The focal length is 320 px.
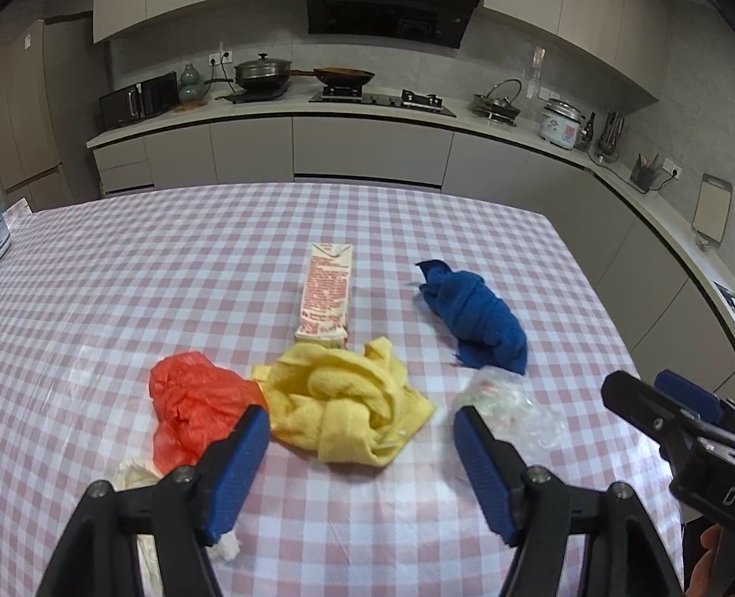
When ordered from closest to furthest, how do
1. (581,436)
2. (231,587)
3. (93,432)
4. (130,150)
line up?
(231,587), (93,432), (581,436), (130,150)

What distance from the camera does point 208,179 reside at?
4.971ft

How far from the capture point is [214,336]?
257 millimetres

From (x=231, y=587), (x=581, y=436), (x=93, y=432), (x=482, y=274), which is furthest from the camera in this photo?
(x=482, y=274)

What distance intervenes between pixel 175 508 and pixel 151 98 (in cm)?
211.1

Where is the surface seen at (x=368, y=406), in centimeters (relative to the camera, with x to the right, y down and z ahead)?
(0.1, 6.3, 17.8)

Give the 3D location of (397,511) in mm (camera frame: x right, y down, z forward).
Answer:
(21, 136, 170)

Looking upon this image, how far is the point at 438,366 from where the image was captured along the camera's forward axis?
0.844 feet

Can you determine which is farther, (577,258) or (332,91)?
(577,258)

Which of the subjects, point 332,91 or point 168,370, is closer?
point 168,370

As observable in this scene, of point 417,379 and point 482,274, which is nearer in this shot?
point 417,379

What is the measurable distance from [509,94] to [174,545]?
2.274 m

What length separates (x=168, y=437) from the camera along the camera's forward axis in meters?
0.150

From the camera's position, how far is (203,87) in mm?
1470

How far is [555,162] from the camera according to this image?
1.421 m

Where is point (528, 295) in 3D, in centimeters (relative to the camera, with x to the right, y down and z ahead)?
(19.0, -0.7, 34.0)

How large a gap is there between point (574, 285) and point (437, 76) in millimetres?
1855

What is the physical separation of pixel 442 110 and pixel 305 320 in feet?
5.404

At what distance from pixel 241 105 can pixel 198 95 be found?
48.2cm

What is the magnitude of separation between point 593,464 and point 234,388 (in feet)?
0.955

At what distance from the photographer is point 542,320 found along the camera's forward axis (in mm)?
312

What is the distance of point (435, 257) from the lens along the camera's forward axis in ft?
1.209

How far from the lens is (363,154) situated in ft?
4.821
